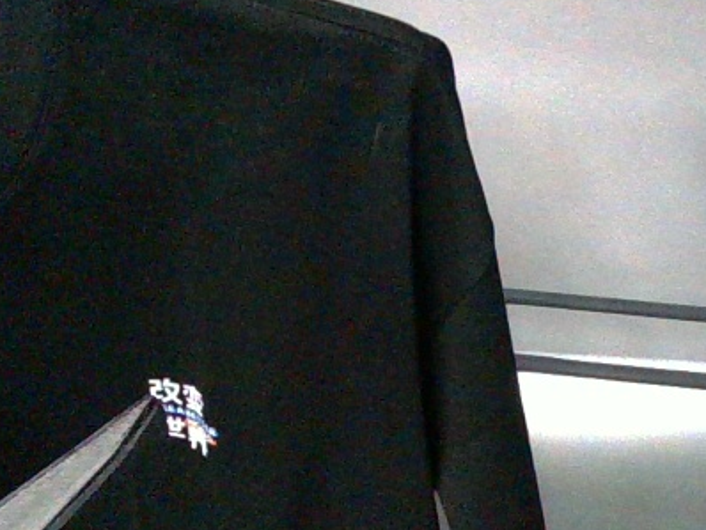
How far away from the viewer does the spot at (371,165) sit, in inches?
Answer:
Approximately 11.4 inches
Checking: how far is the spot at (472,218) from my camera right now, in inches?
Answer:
Approximately 12.5 inches
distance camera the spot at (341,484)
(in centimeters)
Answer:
Approximately 33.8 centimeters
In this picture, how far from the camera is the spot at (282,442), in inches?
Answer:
Approximately 12.7 inches
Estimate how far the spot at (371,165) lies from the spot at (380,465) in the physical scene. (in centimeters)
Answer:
Approximately 14.7 centimeters
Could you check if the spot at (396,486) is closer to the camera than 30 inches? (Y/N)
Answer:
Y
